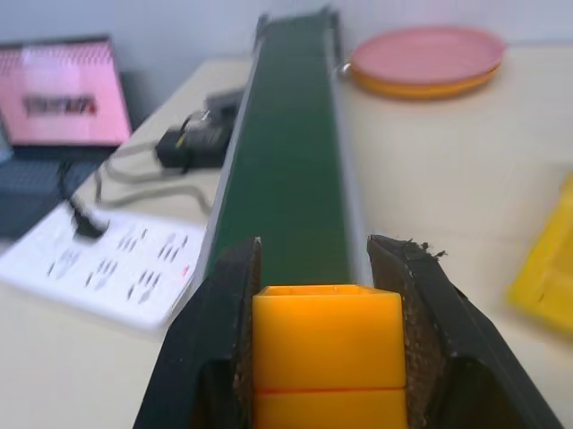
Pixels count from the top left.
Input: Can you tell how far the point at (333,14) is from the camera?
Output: 22.5 inches or so.
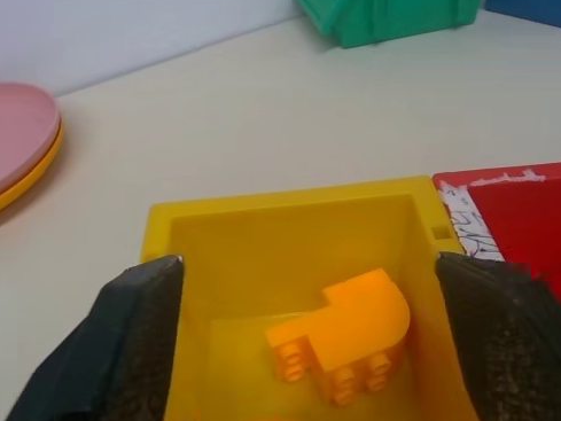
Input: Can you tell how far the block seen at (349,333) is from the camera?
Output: 7.8 inches or so.
